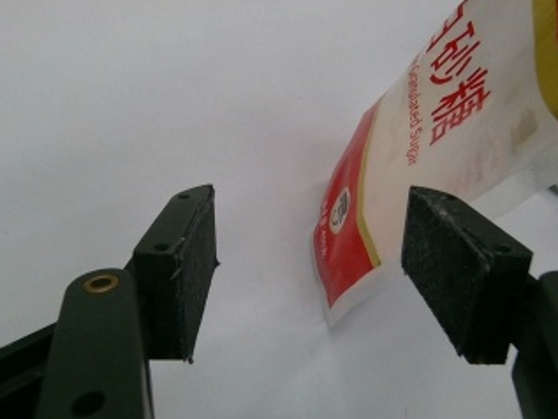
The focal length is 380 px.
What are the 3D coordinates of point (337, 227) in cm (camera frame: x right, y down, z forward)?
(2.6, 0.8, 17.2)

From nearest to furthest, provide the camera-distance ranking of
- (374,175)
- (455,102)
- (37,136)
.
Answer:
(455,102)
(374,175)
(37,136)

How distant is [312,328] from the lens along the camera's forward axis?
185mm

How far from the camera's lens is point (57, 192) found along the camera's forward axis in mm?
186

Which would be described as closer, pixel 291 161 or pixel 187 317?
pixel 187 317

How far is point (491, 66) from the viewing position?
0.109m

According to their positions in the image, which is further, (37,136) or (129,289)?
(37,136)

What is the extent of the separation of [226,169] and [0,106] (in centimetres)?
12.5

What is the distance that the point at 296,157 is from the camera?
9.29 inches

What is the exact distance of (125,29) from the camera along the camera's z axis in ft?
0.840

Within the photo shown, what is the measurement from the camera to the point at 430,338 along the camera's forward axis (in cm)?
19.9

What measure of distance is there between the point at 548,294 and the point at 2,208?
0.208 meters

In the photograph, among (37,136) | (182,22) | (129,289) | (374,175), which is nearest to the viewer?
(129,289)

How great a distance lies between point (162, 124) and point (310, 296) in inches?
5.13

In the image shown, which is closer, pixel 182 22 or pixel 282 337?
pixel 282 337

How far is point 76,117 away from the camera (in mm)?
211

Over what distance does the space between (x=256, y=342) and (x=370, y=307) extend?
0.064 m

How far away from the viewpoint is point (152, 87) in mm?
236

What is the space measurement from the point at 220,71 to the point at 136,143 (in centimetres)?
8.3

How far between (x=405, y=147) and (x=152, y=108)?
0.511 feet

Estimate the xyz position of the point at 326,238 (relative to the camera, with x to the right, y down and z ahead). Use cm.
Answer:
(2.2, 1.4, 18.1)

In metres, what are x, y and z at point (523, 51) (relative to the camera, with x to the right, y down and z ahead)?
(0.062, -0.040, 0.097)

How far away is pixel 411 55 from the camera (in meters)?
0.327
